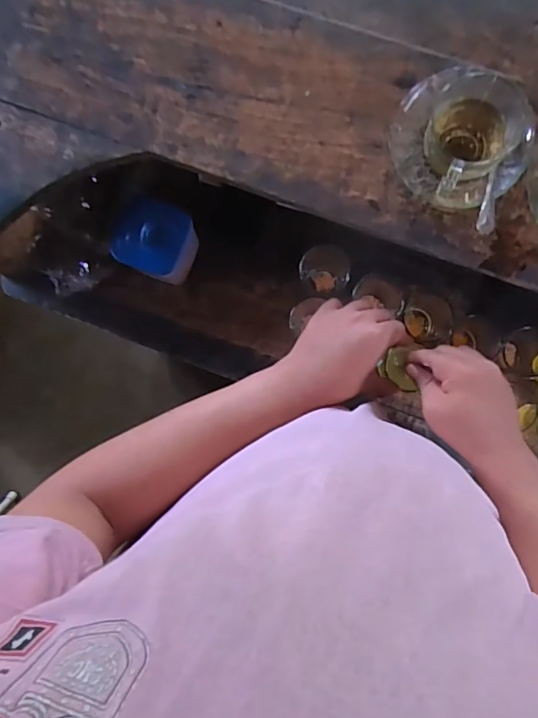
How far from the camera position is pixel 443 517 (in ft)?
1.09

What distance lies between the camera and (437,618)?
254mm

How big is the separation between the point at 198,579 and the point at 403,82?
50.9 cm

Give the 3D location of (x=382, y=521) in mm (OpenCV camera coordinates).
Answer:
(71, 102, 304)

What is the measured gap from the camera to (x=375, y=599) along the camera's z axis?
0.25m

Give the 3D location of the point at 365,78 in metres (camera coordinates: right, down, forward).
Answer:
(0.102, -0.297, 0.515)

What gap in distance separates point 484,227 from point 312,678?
1.408ft

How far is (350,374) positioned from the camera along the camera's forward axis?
0.49 metres

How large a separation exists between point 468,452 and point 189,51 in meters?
0.52

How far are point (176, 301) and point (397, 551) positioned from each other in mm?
480

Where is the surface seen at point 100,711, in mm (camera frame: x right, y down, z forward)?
(-62, 129, 178)

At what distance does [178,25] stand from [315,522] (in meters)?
0.55

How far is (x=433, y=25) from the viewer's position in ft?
2.12

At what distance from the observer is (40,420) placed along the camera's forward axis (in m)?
1.52

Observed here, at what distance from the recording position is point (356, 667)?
217 millimetres

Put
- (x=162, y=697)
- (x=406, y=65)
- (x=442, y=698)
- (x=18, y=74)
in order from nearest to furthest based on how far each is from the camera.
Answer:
(x=162, y=697)
(x=442, y=698)
(x=406, y=65)
(x=18, y=74)

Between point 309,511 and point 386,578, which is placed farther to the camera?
point 309,511

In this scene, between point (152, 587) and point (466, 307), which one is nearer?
point (152, 587)

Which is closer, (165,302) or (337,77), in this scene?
(337,77)

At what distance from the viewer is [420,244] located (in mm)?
510

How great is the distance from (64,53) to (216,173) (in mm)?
232

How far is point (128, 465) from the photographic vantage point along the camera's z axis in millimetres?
427

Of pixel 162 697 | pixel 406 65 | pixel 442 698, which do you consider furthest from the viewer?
pixel 406 65
